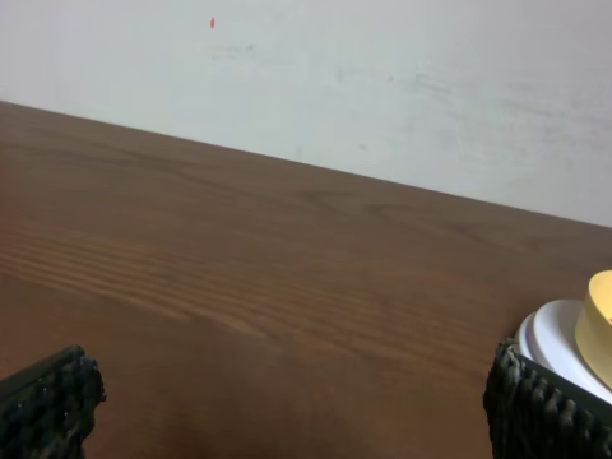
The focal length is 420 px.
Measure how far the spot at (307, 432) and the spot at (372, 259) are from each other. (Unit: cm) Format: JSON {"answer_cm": 21.2}
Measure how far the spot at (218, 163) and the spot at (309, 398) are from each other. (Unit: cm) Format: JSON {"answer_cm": 36.4}
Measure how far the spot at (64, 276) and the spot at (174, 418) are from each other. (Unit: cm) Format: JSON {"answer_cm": 16.1}
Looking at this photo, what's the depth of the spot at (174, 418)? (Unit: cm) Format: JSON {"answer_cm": 24.6}
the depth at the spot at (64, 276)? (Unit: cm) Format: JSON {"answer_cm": 32.8}
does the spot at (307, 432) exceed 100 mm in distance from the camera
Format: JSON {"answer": true}
